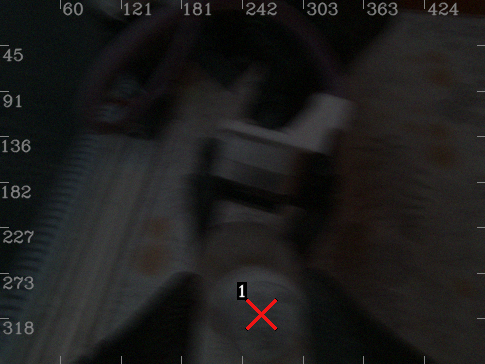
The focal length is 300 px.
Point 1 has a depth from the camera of 3.7 in.
